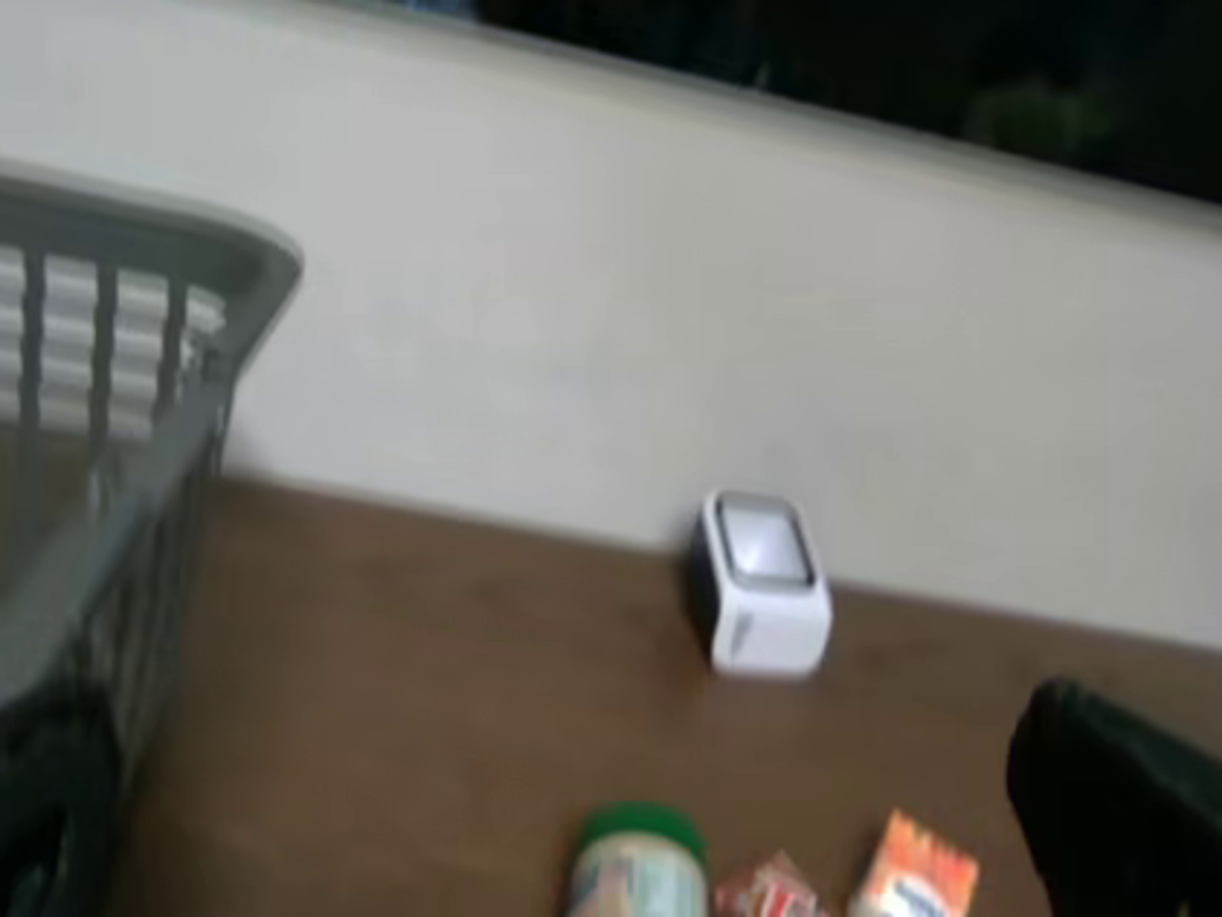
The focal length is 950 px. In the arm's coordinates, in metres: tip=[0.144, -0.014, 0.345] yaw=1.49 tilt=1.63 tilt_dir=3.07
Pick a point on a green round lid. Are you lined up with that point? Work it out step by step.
Green round lid: at (640, 816)
Where the gripper would land, going straight down: below the picture
Offset right in the picture: about 0.109 m
Offset up in the picture: about 0.273 m
Picture right, in the arm's axes = (cos(yaw), sin(yaw)) = (cos(1.49), sin(1.49)) = (0.081, 0.997)
Picture up, in the arm's axes = (-sin(yaw), cos(yaw)) = (-0.997, 0.081)
Move = offset right * picture right + offset up * picture up = 0.109 * (0.081, 0.997) + 0.273 * (-0.997, 0.081) = (-0.263, 0.131) m
New position = tip + move = (0.144, -0.014) + (-0.263, 0.131) = (-0.119, 0.117) m
Length of the move = sqrt((-0.263)^2 + 0.131^2) = 0.294 m
Lined up (within 0.02 m)? 0.294 >= 0.02, so no
